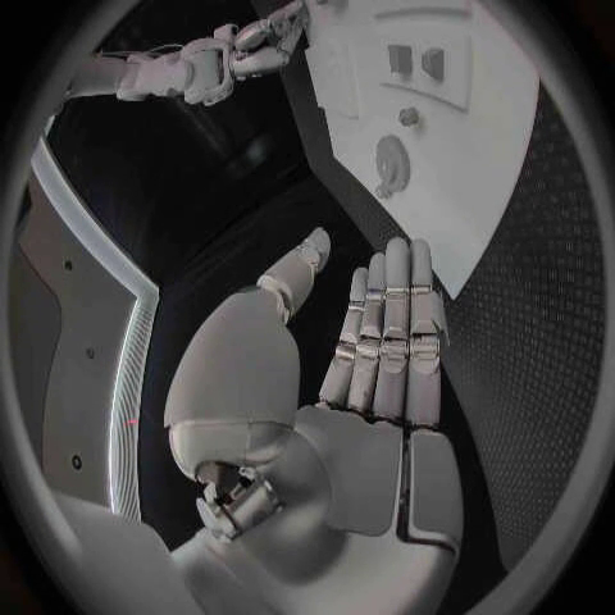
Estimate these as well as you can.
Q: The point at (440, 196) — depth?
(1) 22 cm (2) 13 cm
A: 2
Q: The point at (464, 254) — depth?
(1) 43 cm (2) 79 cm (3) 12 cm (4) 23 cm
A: 3
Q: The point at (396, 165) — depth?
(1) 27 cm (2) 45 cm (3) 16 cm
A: 3
